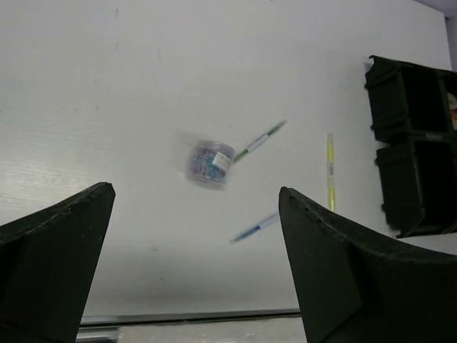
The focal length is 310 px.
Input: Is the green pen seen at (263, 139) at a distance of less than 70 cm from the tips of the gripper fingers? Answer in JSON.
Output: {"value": true}
